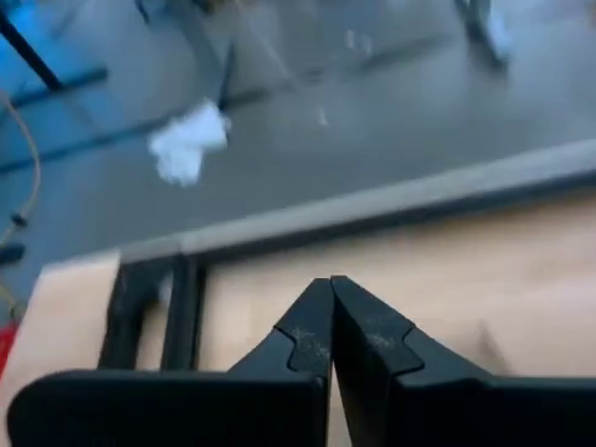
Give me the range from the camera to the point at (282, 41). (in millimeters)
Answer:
roughly 2283 millimeters
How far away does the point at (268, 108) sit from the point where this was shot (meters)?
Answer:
roughly 1.930 meters
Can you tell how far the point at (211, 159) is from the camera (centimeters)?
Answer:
roughly 181.7 centimeters
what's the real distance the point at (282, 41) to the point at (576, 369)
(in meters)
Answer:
roughly 2.347 meters
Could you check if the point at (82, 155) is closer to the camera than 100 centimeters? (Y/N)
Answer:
N
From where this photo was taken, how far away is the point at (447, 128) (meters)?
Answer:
roughly 1.519 meters
